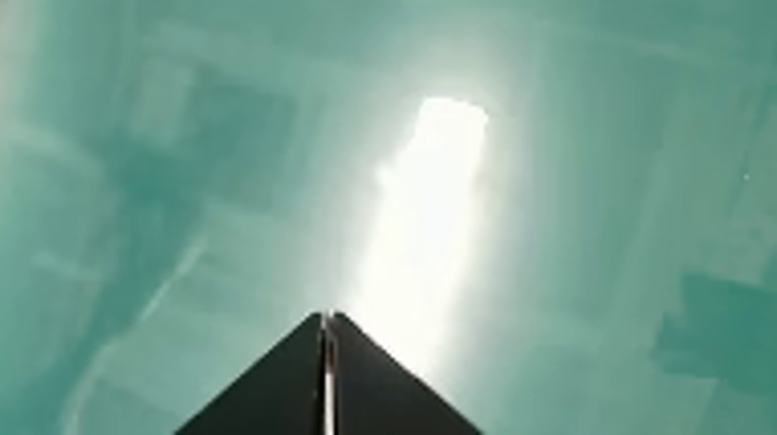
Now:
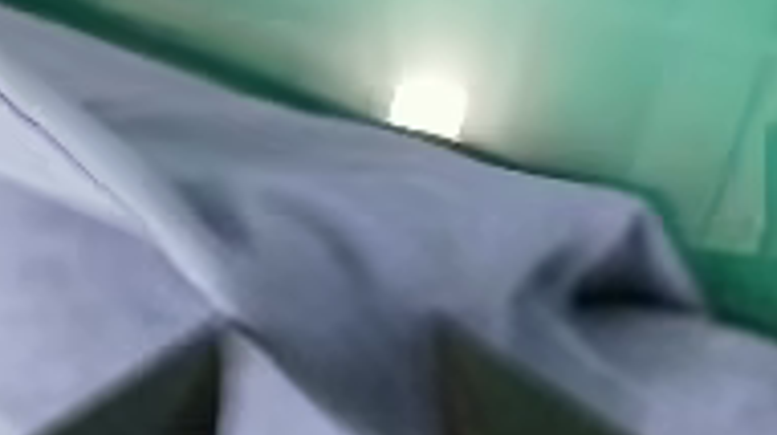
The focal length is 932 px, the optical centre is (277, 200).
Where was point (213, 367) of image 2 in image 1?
on the gripper
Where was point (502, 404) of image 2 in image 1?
on the gripper
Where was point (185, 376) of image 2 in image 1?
on the gripper
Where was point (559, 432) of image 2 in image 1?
on the gripper
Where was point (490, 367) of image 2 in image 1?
on the gripper
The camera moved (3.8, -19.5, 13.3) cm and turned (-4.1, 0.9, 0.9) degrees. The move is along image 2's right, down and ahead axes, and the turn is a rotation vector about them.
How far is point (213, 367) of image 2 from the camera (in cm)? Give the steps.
Match in image 1: it moves with the camera, so can't triangulate
Depth by eye ≈ 14.2 cm
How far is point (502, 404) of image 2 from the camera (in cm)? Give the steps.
Match in image 1: it moves with the camera, so can't triangulate
Depth by eye ≈ 13.3 cm
